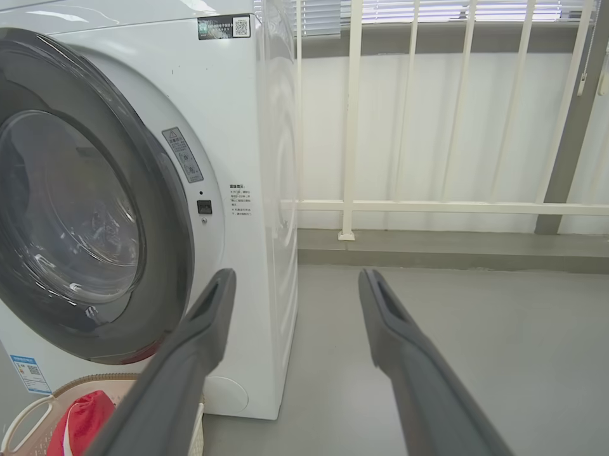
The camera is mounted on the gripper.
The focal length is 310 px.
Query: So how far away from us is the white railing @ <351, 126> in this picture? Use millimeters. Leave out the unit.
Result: 1295
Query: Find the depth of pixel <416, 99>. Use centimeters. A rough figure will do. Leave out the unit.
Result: 136
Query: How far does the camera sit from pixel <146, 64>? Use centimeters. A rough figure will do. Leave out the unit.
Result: 41
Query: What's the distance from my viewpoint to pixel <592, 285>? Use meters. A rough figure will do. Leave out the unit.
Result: 1.18
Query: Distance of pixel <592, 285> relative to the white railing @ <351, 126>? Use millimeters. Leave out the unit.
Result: 1100
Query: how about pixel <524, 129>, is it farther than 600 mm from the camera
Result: yes
